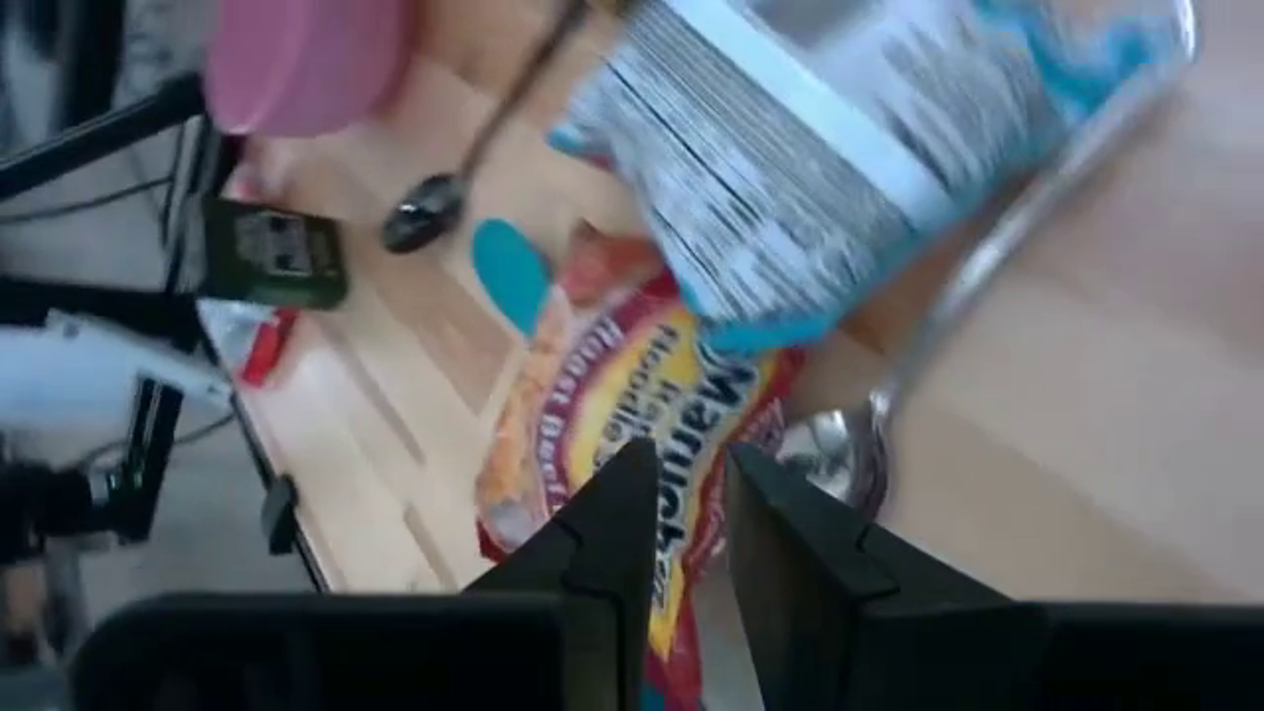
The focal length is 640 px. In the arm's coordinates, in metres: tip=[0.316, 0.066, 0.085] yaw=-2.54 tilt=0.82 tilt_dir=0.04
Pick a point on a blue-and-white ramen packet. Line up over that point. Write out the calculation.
Blue-and-white ramen packet: pixel (810, 127)
Going straight down, the gripper lands at: (906, 434)
Error right in the picture ≈ -0.002 m
Error up in the picture ≈ 0.075 m
Picture right, in the arm's axes = (cos(yaw), sin(yaw)) = (cos(-2.54), sin(-2.54)) = (-0.824, -0.566)
Picture up, in the arm's axes = (-sin(yaw), cos(yaw)) = (0.566, -0.824)
Move = error right × picture right + error up × picture up = -0.002 × (-0.824, -0.566) + 0.075 × (0.566, -0.824) = (0.044, -0.061) m
Target = tip + move = (0.316, 0.066) + (0.044, -0.061) = (0.360, 0.005) m
Distance to move = √(0.044² + (-0.061)²) = 0.075 m
Already lined up (within 0.02 m)? 0.075 ≥ 0.02, so no
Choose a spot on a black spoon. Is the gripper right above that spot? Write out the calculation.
Black spoon: pixel (423, 220)
Going straight down, the gripper lands at: (906, 434)
Error right in the picture ≈ -0.224 m
Error up in the picture ≈ 0.097 m
Picture right, in the arm's axes = (cos(yaw), sin(yaw)) = (cos(-2.54), sin(-2.54)) = (-0.824, -0.566)
Picture up, in the arm's axes = (-sin(yaw), cos(yaw)) = (0.566, -0.824)
Move = error right × picture right + error up × picture up = -0.224 × (-0.824, -0.566) + 0.097 × (0.566, -0.824) = (0.239, 0.047) m
Target = tip + move = (0.316, 0.066) + (0.239, 0.047) = (0.555, 0.113) m
Distance to move = √(0.239² + 0.047²) = 0.244 m
Lined up (within 0.02 m)? 0.244 ≥ 0.02, so no
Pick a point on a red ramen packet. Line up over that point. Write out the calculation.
Red ramen packet: pixel (621, 382)
Going straight down, the gripper lands at: (906, 434)
Error right in the picture ≈ -0.068 m
Error up in the picture ≈ 0.015 m
Picture right, in the arm's axes = (cos(yaw), sin(yaw)) = (cos(-2.54), sin(-2.54)) = (-0.824, -0.566)
Picture up, in the arm's axes = (-sin(yaw), cos(yaw)) = (0.566, -0.824)
Move = error right × picture right + error up × picture up = -0.068 × (-0.824, -0.566) + 0.015 × (0.566, -0.824) = (0.065, 0.026) m
Target = tip + move = (0.316, 0.066) + (0.065, 0.026) = (0.381, 0.092) m
Distance to move = √(0.065² + 0.026²) = 0.070 m
Already lined up (within 0.02 m)? 0.070 ≥ 0.02, so no
